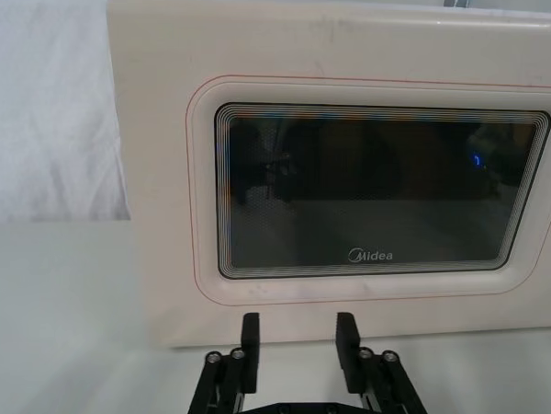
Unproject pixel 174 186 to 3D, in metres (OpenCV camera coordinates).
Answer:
(-0.063, -0.013, 0.228)

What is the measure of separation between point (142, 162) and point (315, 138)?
10.7 cm

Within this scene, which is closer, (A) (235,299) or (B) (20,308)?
(A) (235,299)

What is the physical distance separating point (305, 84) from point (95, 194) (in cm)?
48.2

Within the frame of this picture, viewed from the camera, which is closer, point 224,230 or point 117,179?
point 224,230

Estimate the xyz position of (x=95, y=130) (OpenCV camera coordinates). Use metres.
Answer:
(-0.269, -0.115, 0.543)

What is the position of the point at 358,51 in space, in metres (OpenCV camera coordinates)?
(0.047, -0.088, 0.205)

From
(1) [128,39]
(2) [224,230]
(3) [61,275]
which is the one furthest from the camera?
(3) [61,275]

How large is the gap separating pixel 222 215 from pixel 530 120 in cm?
21.7

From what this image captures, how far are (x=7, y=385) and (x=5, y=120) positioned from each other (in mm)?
410

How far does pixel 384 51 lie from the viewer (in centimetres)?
20.7

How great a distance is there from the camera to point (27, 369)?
286 mm

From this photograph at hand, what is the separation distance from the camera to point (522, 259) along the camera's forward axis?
28.5 cm

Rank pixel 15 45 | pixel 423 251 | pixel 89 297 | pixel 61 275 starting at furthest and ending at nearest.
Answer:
pixel 15 45 → pixel 61 275 → pixel 89 297 → pixel 423 251

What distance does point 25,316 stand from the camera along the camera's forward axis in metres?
0.340

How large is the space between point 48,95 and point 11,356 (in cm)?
37.5

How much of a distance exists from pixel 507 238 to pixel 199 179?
23.8cm

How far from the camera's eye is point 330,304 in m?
0.279

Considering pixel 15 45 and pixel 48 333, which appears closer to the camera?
pixel 48 333

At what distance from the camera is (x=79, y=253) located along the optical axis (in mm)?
443

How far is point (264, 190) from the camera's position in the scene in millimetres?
242

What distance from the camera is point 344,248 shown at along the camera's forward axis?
0.269 metres

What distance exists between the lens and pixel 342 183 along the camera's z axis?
0.247 meters
